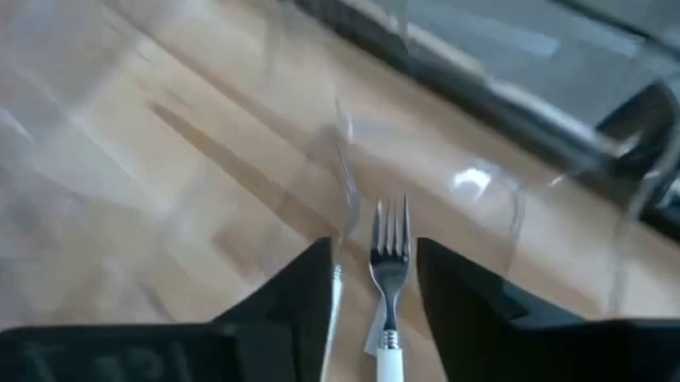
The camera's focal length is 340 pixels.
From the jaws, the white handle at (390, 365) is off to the right as seen in the photo.
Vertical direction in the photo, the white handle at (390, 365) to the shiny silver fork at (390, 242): up.
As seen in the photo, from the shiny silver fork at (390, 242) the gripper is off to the left.
